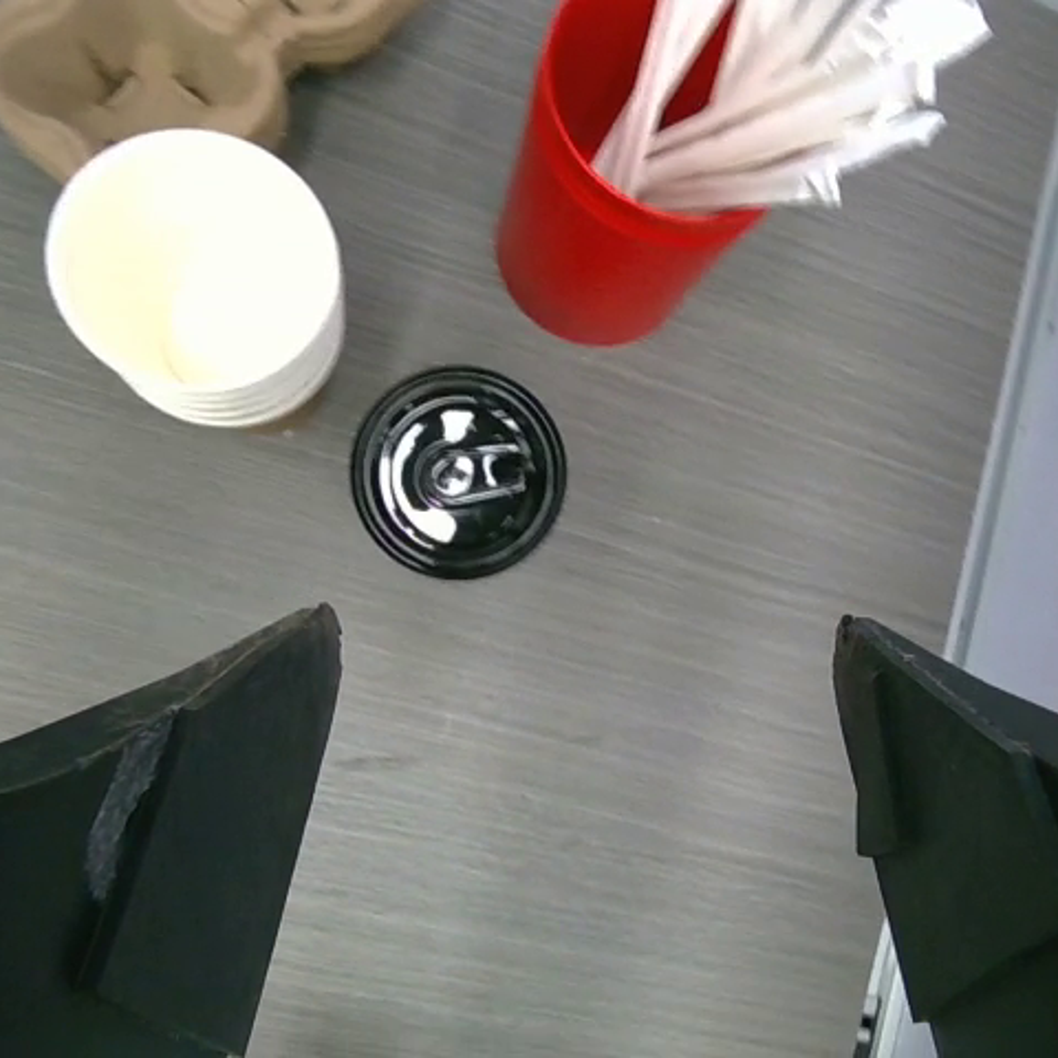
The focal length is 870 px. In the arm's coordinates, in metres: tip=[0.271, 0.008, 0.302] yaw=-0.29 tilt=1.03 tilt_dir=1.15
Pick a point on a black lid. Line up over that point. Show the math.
Black lid: at (459, 470)
Spot straight below the gripper: (464, 641)
Error right in the image ≈ -0.009 m
Error up in the image ≈ 0.072 m
Image right, in the arm's axes = (cos(yaw), sin(yaw)) = (cos(-0.29), sin(-0.29)) = (0.958, -0.286)
Image up, in the arm's axes = (-sin(yaw), cos(yaw)) = (0.286, 0.958)
Move = error right · image right + error up · image up = -0.009 · (0.958, -0.286) + 0.072 · (0.286, 0.958) = (0.012, 0.072) m
New position = tip + move = (0.271, 0.008) + (0.012, 0.072) = (0.283, 0.080) m
Length of the move = √(0.012² + 0.072²) = 0.073 m
Lined up to begin with (within 0.02 m)? 0.073 ≥ 0.02, so no
